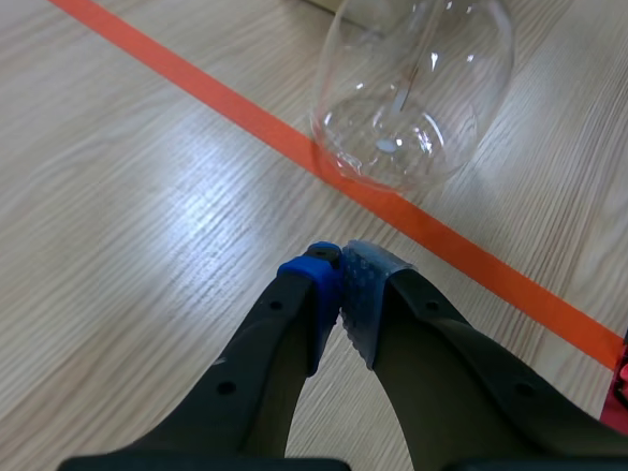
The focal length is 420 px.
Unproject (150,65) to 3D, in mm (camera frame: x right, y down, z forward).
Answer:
(-103, -107, 265)

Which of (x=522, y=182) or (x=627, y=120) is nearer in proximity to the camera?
(x=522, y=182)

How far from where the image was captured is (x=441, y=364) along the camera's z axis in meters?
0.08

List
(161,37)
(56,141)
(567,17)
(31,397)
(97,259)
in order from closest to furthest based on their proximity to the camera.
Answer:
(31,397) → (97,259) → (56,141) → (161,37) → (567,17)

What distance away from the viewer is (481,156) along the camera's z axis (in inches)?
10.33

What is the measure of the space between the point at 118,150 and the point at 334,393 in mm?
170

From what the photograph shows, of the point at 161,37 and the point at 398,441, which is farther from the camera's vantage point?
the point at 161,37

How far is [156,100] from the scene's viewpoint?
9.90 inches

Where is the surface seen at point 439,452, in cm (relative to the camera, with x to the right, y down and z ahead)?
(2.5, 4.3, 8.2)

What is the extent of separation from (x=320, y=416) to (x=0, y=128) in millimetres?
227

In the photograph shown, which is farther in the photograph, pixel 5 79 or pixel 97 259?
pixel 5 79

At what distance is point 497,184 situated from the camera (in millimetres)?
252

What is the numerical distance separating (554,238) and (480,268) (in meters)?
0.05

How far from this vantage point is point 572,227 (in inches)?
9.57

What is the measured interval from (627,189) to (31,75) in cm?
37.0

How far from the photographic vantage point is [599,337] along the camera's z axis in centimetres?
21.1

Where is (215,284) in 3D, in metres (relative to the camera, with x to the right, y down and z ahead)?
(-0.047, 0.023, 0.199)

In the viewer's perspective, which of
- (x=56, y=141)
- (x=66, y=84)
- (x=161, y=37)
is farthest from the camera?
(x=161, y=37)

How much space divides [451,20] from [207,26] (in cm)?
18.4

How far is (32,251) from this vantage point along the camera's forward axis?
195 millimetres

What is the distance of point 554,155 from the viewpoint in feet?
0.89

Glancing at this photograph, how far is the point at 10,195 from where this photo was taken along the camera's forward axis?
20.8 centimetres

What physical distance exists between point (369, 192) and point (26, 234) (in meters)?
0.17
